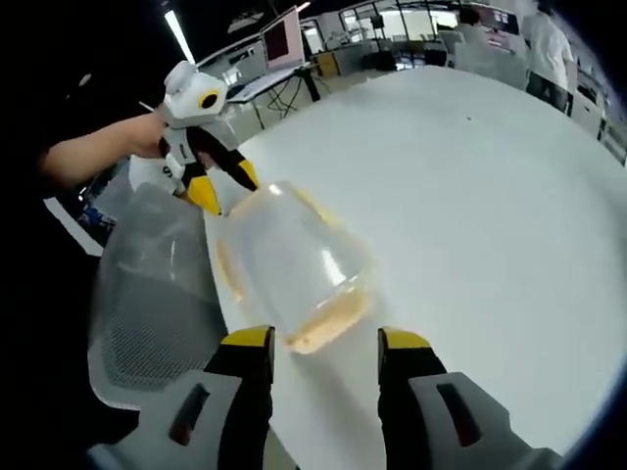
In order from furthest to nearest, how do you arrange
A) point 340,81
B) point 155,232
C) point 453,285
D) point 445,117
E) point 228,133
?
point 340,81
point 445,117
point 155,232
point 228,133
point 453,285

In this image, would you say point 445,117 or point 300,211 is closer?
point 300,211

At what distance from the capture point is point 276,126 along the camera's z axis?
23.04 inches

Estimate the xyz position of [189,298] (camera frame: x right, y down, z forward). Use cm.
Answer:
(-20.4, 9.3, 26.5)

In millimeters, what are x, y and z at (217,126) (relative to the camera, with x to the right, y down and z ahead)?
(-148, -158, 239)

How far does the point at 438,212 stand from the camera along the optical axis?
0.743ft

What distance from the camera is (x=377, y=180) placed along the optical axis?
0.959ft

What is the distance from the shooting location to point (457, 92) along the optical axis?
419 mm

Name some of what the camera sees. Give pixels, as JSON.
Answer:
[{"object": "mesh chair", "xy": [147, 294]}]

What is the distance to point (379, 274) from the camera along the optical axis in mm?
211

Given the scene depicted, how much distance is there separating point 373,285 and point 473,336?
11.9 cm

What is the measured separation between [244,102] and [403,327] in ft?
2.267

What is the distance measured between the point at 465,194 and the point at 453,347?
19.4 cm

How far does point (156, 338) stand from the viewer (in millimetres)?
165

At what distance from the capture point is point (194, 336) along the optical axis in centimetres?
21.6

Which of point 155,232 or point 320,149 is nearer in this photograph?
point 155,232

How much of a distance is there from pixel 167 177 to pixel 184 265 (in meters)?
0.576

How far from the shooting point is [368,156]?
33.4 centimetres
